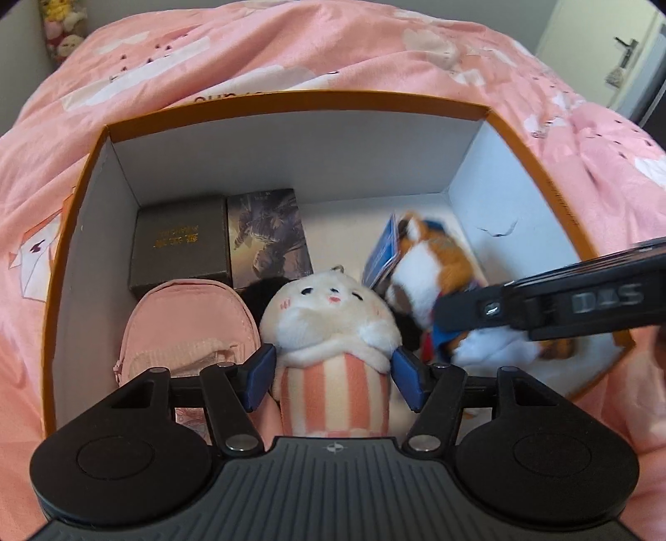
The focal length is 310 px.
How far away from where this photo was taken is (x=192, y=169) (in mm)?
200

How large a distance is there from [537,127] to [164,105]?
1.985 ft

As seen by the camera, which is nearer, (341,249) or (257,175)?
(257,175)

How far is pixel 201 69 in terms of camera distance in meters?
0.274

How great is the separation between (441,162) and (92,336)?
0.293 meters

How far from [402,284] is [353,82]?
270 mm

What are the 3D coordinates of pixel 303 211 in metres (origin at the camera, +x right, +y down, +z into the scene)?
(-0.027, -0.058, 0.265)

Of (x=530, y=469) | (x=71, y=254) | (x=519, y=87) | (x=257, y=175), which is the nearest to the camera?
(x=530, y=469)

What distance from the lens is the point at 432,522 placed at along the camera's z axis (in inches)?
1.49

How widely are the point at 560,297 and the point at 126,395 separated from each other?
13.9 centimetres

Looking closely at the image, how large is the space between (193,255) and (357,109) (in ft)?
0.495

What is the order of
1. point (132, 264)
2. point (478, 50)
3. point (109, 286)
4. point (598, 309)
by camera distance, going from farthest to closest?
point (478, 50), point (132, 264), point (109, 286), point (598, 309)

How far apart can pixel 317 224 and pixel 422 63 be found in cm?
30.3

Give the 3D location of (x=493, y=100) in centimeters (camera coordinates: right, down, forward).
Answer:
(29.1, -32.5, 44.5)

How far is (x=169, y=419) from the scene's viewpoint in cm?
6.2

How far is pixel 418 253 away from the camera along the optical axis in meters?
0.163

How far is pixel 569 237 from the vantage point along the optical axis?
0.166 metres

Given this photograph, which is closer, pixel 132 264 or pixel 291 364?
pixel 291 364

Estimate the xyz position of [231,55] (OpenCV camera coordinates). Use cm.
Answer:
(-12.4, -27.1, 29.3)

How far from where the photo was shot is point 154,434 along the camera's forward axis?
0.180 ft

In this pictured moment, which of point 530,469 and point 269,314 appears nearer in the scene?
point 530,469

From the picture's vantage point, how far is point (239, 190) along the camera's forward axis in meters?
0.234

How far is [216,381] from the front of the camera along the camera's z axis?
0.088m
